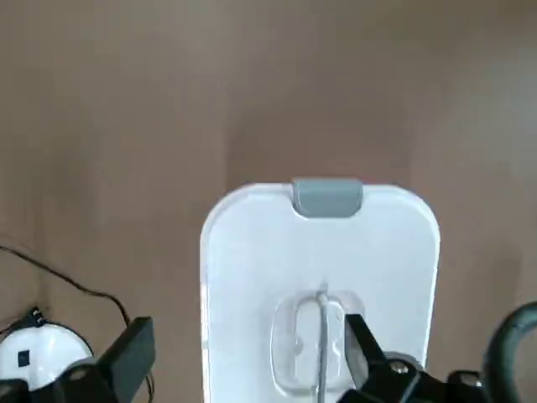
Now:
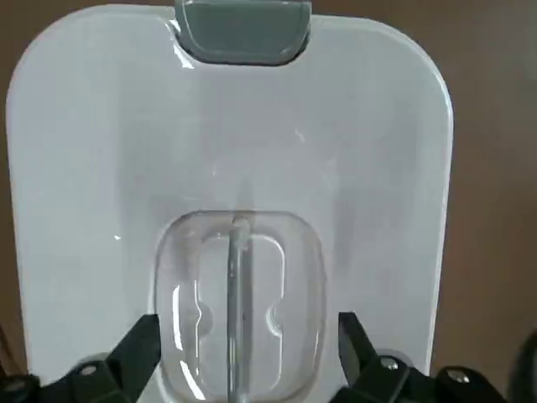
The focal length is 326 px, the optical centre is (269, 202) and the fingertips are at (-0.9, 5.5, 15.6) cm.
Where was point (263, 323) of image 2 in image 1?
[331, 347]
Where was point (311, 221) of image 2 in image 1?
[359, 293]
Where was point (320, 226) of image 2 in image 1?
[364, 296]
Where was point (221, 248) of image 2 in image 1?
[310, 307]
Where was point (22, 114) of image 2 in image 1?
[213, 247]
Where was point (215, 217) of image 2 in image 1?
[306, 293]
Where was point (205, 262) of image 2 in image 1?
[299, 316]
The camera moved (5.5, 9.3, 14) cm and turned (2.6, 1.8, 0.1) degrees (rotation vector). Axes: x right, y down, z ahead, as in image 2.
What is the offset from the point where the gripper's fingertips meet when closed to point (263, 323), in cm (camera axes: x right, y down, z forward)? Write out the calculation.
Match in image 1: (331, 347)
Lens distortion: small
With the camera's turn undone = (331, 347) rotated by (-2.6, -1.8, -0.1) degrees = (322, 364)
Shift in x = 322 − 263 = 59 px
Pixels from centre = 322 − 269 = 53 px
Depth = (focal length × move right − pixels from centre × move ahead) / shift = (326 × 5.5 − 53 × 14) / 59 = (1793 − 742) / 59 = 1051 / 59 = 17.8 cm
Right of the camera = (x − centre x) × depth / focal length = (263 − 269) × 17.8 / 326 = -0.3 cm
Down from the camera = (y − centre y) × depth / focal length = (323 − 202) × 17.8 / 326 = 6.6 cm
From the fingertips = (right, down, depth) − fingertips = (-0.3, 6.6, 17.8) − (-0.9, 5.5, 15.6) = (0.6, 1.1, 2.2) cm
Between the fingers? no
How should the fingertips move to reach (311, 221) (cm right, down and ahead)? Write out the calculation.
Match in image 1: (359, 293)
Lens distortion: small
With the camera's turn undone = (359, 293) rotated by (-2.6, -1.8, -0.1) degrees = (349, 308)
Shift in y = 308 − 221 = 87 px
Pixels from centre = 308 − 202 = 106 px
Depth = (focal length × move down − pixels from centre × move ahead) / shift = (326 × 9.3 − 106 × 14) / 87 = (3031.8 − 1484) / 87 = 1547.8 / 87 = 17.8 cm
Right of the camera = (x − centre x) × depth / focal length = (311 − 269) × 17.8 / 326 = 2.3 cm
Down from the camera = (y − centre y) × depth / focal length = (221 − 202) × 17.8 / 326 = 1.0 cm
From the fingertips = (right, down, depth) − fingertips = (2.3, 1.0, 17.8) − (-0.9, 5.5, 15.6) = (3.2, -4.5, 2.2) cm
Between the fingers? no
